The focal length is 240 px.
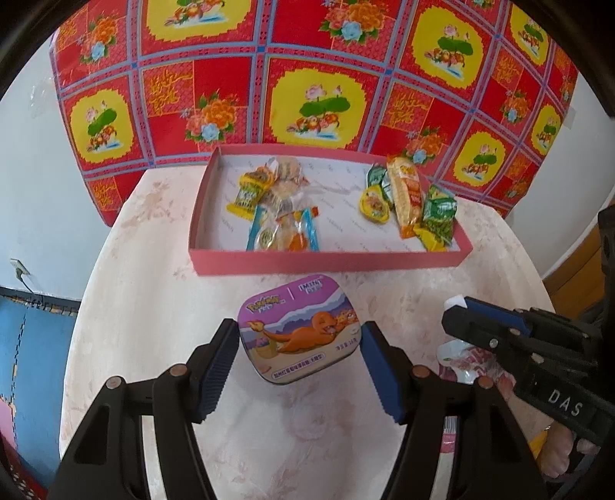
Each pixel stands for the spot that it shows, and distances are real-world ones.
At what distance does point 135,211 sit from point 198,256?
128 mm

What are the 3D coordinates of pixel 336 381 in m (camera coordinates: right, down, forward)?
(0.027, 0.084, 0.150)

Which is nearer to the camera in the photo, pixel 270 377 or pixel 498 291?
pixel 270 377

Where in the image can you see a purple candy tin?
[299, 334]

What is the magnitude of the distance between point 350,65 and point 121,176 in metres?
0.343

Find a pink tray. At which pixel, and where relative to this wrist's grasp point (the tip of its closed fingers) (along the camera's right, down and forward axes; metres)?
(326, 263), offset (0.024, -0.034, 0.058)

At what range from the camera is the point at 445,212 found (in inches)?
8.70

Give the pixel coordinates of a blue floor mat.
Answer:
(34,346)

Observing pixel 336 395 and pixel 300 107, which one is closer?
pixel 336 395

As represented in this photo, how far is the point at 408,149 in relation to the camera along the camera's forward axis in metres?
0.286

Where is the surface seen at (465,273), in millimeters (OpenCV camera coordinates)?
(203, 14, 232)

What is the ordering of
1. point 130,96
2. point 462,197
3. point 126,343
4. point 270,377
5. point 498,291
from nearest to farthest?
point 270,377, point 126,343, point 130,96, point 498,291, point 462,197

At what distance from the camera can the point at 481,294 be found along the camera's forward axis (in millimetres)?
217

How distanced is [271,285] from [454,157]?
1.141 ft

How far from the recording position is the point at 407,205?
0.235 meters

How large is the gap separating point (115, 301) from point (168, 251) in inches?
2.65

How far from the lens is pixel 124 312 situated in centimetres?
15.0

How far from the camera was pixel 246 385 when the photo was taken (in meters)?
0.140

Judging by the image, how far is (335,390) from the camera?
0.146 metres

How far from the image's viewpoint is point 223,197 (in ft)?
0.782
